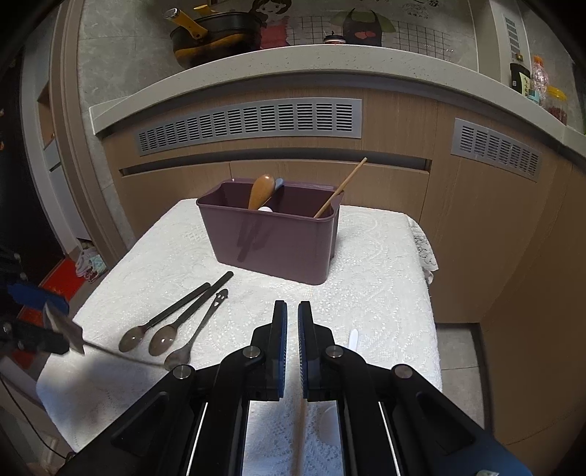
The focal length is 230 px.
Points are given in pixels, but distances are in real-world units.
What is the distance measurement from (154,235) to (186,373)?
44.5 centimetres

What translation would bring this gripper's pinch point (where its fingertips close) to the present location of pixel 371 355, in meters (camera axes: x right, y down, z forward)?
(0.084, 0.077, 0.082)

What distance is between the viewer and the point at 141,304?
0.276 meters

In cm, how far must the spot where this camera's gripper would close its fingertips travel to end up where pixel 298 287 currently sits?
16.8

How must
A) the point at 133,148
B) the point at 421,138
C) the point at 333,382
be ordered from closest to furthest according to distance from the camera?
the point at 333,382, the point at 421,138, the point at 133,148

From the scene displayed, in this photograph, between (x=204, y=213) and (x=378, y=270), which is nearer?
(x=204, y=213)

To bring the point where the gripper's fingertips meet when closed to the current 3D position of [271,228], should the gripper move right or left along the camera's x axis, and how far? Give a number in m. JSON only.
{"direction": "left", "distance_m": 0.024}

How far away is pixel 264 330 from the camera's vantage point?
9.5 centimetres

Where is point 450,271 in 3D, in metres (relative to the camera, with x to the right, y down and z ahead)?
(0.434, 0.063, 0.505)

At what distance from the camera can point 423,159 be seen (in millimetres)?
373

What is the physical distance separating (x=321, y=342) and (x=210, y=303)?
22.8cm

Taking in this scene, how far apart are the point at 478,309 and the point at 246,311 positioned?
775 millimetres

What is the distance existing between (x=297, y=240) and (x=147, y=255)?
30.1 cm

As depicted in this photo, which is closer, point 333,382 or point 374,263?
point 333,382

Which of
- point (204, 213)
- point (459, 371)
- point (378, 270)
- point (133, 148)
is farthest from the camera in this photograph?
point (459, 371)

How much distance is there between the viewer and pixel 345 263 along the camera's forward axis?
0.327 m

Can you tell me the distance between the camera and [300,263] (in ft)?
0.916

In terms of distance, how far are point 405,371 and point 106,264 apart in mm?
1022

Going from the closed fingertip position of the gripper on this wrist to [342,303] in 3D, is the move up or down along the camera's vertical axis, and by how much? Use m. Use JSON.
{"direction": "down", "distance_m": 0.031}

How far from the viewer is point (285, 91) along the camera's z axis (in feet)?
1.162

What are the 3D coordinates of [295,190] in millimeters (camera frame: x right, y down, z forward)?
(5, -80, 305)

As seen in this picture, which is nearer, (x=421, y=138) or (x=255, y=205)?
(x=255, y=205)

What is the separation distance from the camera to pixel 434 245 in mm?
473

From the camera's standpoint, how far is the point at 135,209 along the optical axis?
2.116ft

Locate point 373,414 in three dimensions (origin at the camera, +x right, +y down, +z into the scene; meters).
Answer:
(0.023, 0.046, 0.047)

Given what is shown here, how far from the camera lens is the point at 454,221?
0.421 m

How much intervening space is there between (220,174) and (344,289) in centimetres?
39.4
